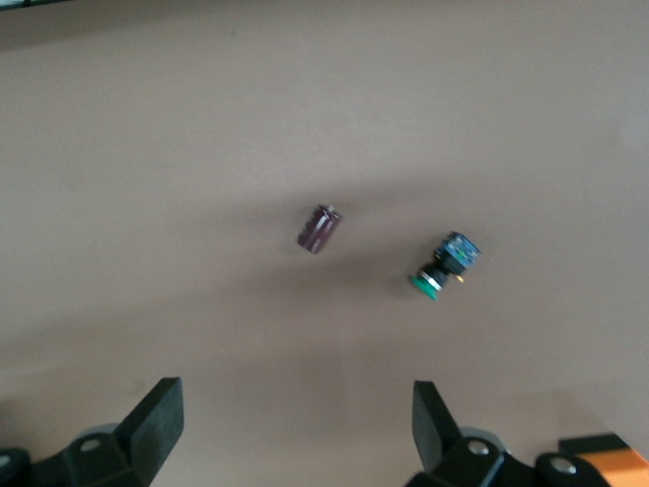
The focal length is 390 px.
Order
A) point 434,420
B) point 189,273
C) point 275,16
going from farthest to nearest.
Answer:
point 189,273 → point 275,16 → point 434,420

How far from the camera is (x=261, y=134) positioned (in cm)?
44.4

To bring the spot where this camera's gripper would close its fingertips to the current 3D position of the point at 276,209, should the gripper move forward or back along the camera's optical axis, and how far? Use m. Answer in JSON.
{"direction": "forward", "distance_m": 0.296}

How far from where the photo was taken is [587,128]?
44.0cm

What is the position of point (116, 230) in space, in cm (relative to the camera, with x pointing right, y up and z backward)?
(-25.2, 1.7, -46.6)

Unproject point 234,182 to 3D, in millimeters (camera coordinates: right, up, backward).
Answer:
(-107, 73, -454)

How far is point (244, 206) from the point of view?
459mm

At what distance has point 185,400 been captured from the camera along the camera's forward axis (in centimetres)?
50.8

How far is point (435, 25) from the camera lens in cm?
42.1

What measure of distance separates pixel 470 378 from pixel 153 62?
1.750 ft

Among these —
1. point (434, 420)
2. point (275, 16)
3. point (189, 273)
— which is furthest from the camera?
point (189, 273)

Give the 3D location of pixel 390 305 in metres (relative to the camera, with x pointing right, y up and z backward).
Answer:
(0.078, -0.074, -0.482)

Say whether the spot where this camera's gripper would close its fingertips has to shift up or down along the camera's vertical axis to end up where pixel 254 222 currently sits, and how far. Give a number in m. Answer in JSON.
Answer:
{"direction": "up", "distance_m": 0.086}

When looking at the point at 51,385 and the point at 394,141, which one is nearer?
the point at 394,141

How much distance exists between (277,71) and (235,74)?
1.82 inches

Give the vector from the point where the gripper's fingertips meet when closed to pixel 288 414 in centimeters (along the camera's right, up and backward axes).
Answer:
(-4.0, -16.2, -34.7)

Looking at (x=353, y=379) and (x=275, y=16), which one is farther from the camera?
(x=353, y=379)

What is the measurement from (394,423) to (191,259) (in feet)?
1.10

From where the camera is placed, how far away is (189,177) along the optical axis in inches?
17.86

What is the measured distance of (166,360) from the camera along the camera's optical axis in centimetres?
49.8

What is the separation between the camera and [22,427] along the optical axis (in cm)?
51.7

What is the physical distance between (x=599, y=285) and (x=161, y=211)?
536mm

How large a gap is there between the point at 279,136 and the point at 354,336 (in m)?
0.26

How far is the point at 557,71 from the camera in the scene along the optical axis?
42.9 centimetres

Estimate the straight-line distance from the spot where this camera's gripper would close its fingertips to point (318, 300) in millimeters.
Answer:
317

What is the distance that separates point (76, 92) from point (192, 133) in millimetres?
136

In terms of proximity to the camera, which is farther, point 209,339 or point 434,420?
point 209,339
